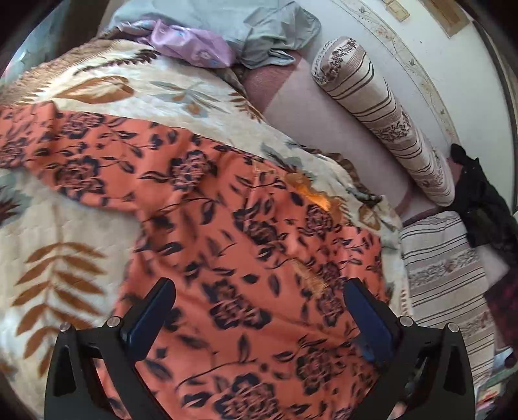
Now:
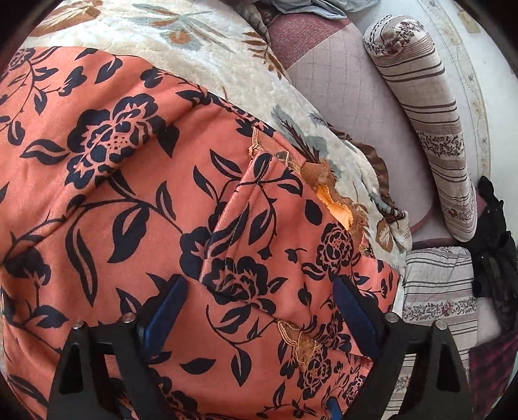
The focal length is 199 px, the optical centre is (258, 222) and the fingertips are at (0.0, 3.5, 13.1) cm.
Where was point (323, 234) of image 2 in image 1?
[307, 211]
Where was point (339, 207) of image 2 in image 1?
[317, 197]
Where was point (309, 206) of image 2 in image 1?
[293, 195]
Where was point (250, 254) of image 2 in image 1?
[265, 220]
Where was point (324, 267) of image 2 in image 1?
[312, 230]
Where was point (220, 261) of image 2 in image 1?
[252, 221]
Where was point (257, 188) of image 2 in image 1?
[262, 188]
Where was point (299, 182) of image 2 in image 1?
[284, 183]
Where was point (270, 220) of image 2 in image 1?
[272, 203]
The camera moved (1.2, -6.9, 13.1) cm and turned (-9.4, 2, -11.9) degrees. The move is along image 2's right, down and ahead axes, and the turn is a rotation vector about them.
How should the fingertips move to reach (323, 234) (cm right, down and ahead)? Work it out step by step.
Same point in image 1: (307, 211)
Lens distortion: small
With the camera's turn undone = (307, 211) rotated by (9.4, -2, 11.9) degrees = (305, 188)
Shift in y = 188 − 234 = -46 px
Pixels from centre = 188 − 222 = -34 px
Depth = (focal length × move down − pixels from centre × move ahead) / shift = (199 × (-6.9) − (-34) × 13.1) / (-46) = (-1373.1 − (-445.4)) / (-46) = -927.7 / (-46) = 20.2 cm
Right of the camera ≈ 6.9 cm
Down from the camera ≈ 1.2 cm
Offset = (right, down, depth) − fingertips = (6.9, 1.2, 20.2) − (0.0, 3.5, 13.1) = (6.9, -2.3, 7.1) cm
Between the fingers? no
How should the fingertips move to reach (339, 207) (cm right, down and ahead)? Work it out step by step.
Same point in image 1: (317, 197)
Lens distortion: small
With the camera's turn undone = (317, 197) rotated by (9.4, -2, 11.9) degrees = (319, 176)
Shift in y = 176 − 207 = -31 px
Pixels from centre = 176 − 222 = -46 px
Depth = (focal length × move down − pixels from centre × move ahead) / shift = (199 × (-6.9) − (-46) × 13.1) / (-31) = (-1373.1 − (-602.6)) / (-31) = -770.5 / (-31) = 24.9 cm
Right of the camera ≈ 10.9 cm
Down from the camera ≈ -1.9 cm
Offset = (right, down, depth) − fingertips = (10.9, -1.9, 24.9) − (0.0, 3.5, 13.1) = (10.9, -5.4, 11.8) cm
Between the fingers? no
